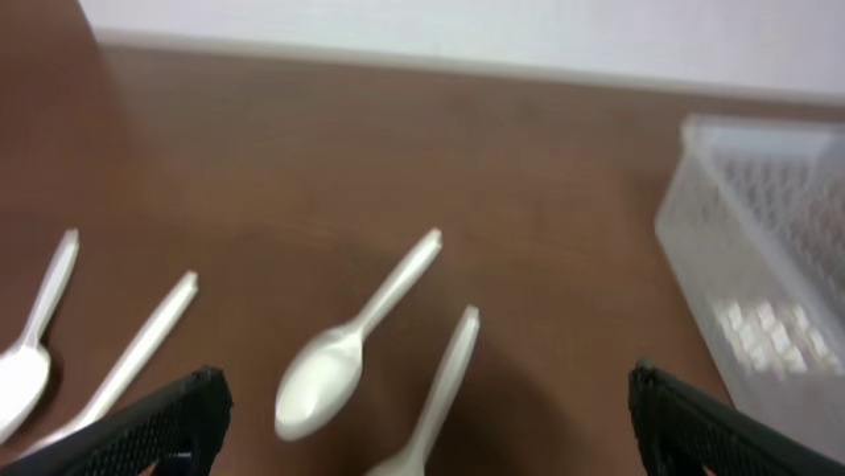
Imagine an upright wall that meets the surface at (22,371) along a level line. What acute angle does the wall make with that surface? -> Around 84 deg.
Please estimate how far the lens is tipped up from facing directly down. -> Around 46 deg.
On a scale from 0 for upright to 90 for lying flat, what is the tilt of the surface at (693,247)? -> Around 8 deg.
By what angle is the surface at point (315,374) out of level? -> Around 5 deg.
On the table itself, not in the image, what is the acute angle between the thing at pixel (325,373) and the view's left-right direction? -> Around 66 deg.
